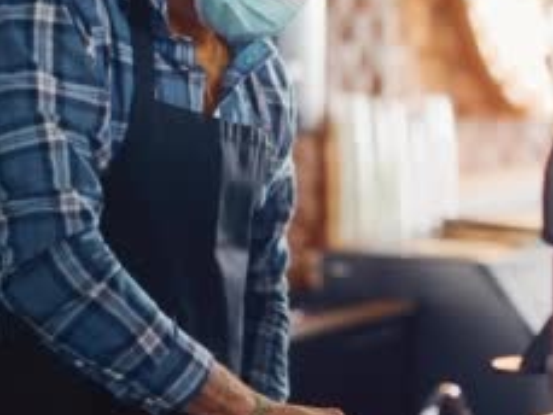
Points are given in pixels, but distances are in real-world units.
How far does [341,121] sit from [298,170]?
163mm

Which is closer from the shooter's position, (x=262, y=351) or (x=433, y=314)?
(x=262, y=351)

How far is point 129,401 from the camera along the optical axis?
8.03 feet

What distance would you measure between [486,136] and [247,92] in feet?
10.5

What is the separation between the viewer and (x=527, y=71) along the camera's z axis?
18.8 ft

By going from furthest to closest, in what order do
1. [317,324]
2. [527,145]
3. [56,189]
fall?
1. [527,145]
2. [317,324]
3. [56,189]

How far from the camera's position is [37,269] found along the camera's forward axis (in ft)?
7.68

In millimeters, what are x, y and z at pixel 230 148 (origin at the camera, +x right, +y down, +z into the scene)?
(-64, -83, 2625)

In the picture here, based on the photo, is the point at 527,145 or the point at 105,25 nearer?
the point at 105,25

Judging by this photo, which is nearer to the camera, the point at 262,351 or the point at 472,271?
the point at 262,351

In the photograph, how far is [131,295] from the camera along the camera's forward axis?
93.2 inches

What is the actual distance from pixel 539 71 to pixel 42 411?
11.6ft

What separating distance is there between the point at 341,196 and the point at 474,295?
44 cm

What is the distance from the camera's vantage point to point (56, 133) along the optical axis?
2.35m

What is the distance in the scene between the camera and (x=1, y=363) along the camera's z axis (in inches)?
102

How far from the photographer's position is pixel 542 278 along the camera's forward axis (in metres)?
4.78

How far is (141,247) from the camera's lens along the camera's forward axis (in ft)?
8.44

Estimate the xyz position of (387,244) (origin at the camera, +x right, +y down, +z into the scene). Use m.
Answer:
(0.28, 0.10, 4.74)

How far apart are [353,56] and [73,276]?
2.62 m

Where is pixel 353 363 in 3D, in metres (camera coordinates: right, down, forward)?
(0.18, 0.37, 4.37)

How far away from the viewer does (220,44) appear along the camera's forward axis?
2.71 meters

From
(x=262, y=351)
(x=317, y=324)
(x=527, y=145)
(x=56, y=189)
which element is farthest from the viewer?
(x=527, y=145)

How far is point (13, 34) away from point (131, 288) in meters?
0.35
